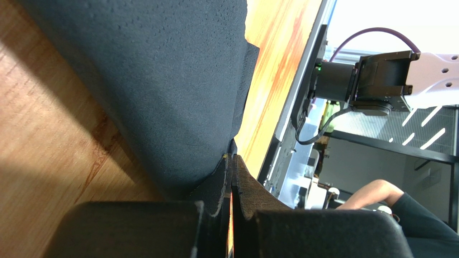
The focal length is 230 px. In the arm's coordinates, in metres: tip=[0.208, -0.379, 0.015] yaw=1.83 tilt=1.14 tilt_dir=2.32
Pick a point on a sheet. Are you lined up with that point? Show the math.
Sheet: at (161, 80)
Going straight down, the gripper lands at: (217, 156)
Gap right in the image ≈ -0.059 m
Gap up in the image ≈ 0.063 m
Image right, in the arm's axes = (cos(yaw), sin(yaw)) = (cos(1.83), sin(1.83)) = (-0.256, 0.967)
Image up, in the arm's axes = (-sin(yaw), cos(yaw)) = (-0.967, -0.256)
Move = gap right × image right + gap up × image up = -0.059 × (-0.256, 0.967) + 0.063 × (-0.967, -0.256) = (-0.046, -0.073) m
Goal = tip + move = (0.208, -0.379) + (-0.046, -0.073) = (0.162, -0.452) m
Distance to move = √((-0.046)² + (-0.073)²) = 0.086 m
Lined up (within 0.02 m)? 0.086 ≥ 0.02, so no
